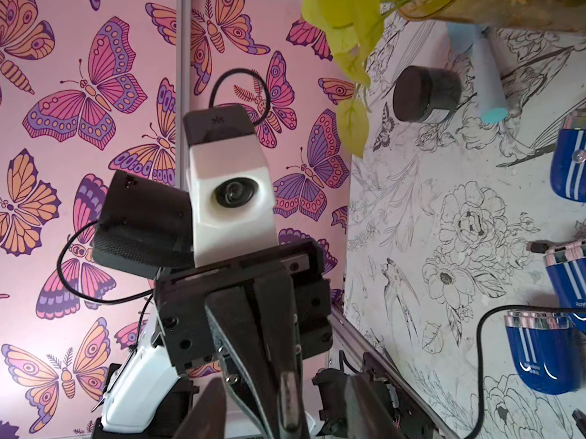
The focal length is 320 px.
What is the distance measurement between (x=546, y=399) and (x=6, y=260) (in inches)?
37.64

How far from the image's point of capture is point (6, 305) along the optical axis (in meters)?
0.703

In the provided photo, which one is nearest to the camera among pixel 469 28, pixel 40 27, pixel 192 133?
pixel 192 133

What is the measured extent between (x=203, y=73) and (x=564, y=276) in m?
0.733

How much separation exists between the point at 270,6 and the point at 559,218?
716 millimetres

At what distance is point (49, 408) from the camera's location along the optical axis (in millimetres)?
753

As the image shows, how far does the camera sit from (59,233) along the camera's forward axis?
0.710 metres

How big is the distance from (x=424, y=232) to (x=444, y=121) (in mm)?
156

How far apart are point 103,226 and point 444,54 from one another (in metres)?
0.476

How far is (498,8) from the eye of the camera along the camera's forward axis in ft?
0.791

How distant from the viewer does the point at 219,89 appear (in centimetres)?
75.2

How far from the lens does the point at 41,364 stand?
73.6 centimetres

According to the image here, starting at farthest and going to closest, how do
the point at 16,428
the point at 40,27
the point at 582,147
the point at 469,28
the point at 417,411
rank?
the point at 16,428 → the point at 40,27 → the point at 417,411 → the point at 469,28 → the point at 582,147

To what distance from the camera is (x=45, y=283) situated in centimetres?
71.6

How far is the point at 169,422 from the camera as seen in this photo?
1.406 feet

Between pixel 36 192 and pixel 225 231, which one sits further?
pixel 36 192

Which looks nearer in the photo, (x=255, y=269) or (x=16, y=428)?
(x=255, y=269)

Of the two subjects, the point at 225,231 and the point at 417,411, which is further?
the point at 417,411

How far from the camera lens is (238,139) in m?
0.142

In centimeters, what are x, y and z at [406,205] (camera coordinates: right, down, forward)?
(19.1, -2.4, 55.3)

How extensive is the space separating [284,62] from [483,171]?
1.807 ft

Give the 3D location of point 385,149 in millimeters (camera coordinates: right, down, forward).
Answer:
(175, -126, 611)

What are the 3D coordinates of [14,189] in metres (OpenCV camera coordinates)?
(-0.605, -0.062, 0.677)
